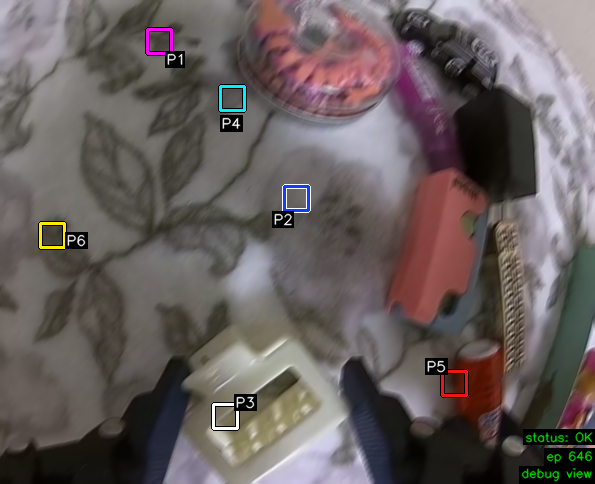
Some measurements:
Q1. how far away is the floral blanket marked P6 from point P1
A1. 10.2 cm.

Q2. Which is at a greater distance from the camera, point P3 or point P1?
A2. Point P1.

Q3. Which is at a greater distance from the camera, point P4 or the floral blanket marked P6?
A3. Point P4.

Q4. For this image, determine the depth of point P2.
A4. 13.5 cm.

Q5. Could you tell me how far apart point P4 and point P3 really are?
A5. 12.9 cm.

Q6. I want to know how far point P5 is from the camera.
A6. 14.8 cm.

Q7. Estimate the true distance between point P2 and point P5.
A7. 12.4 cm.

